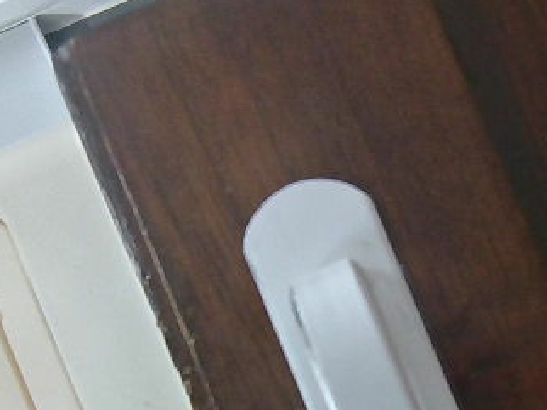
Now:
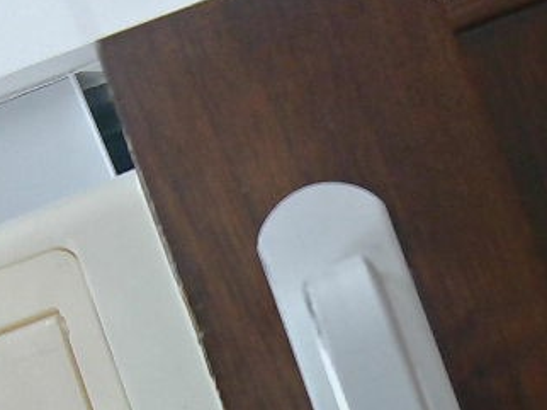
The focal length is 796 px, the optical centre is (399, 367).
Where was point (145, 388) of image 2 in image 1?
[97, 382]
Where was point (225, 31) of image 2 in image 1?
moved
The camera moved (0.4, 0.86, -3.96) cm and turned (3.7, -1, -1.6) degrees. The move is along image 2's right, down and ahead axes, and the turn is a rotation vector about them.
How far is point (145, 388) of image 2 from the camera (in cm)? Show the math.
In image 1: (97, 382)
Lens distortion: small
Corrected for the turn = (97, 382) rotated by (-3.7, 1, 1.6) degrees = (111, 425)
Parallax in y = 425 - 388 = 37 px
Pixels from centre = 425 - 367 = 58 px
Depth = (focal length * move down - pixels from centre * move ahead) / parallax = (796 * 0.86 - 58 * (-3.96)) / 37 = (684.56 - (-229.68)) / 37 = 914.24 / 37 = 24.7 cm
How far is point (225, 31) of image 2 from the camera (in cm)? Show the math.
In image 1: it moved, so can't triangulate
Depth ≈ 18.3 cm
